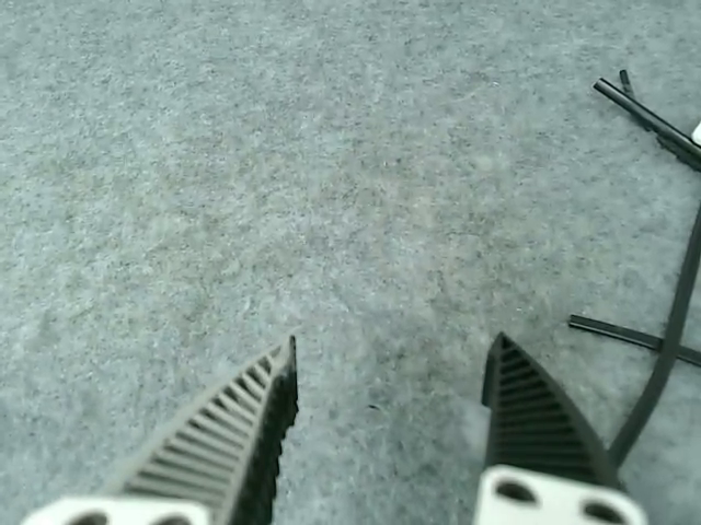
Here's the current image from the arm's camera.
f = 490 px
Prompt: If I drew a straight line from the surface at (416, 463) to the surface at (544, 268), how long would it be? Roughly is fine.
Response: Around 0.09m.

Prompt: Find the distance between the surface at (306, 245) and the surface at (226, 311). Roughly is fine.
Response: roughly 0.05m

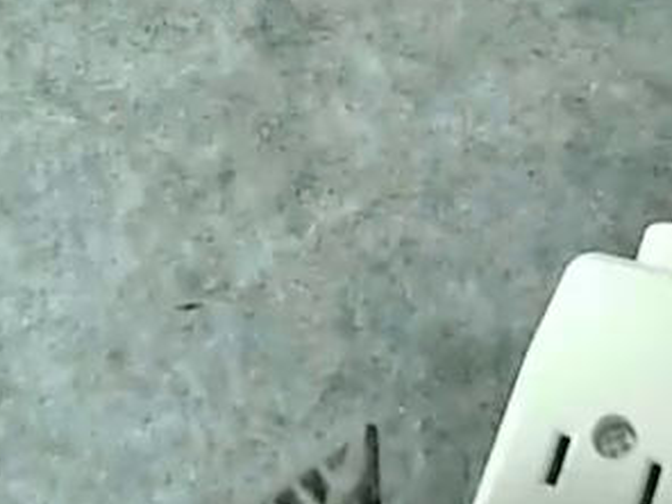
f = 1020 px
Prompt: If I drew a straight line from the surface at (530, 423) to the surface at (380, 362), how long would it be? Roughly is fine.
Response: Around 0.04m.

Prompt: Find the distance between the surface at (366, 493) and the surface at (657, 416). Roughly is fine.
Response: roughly 0.04m

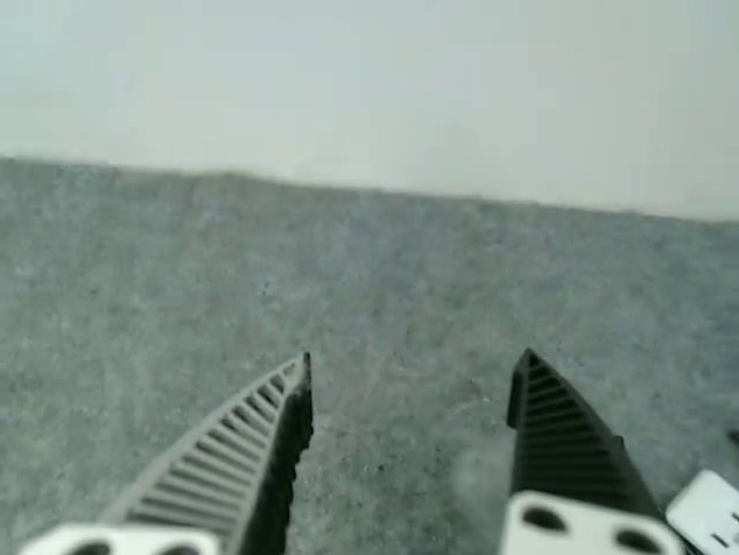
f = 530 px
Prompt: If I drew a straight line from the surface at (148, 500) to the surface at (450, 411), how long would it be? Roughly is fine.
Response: Around 0.21m.

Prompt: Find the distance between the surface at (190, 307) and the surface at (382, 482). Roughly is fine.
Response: roughly 0.15m

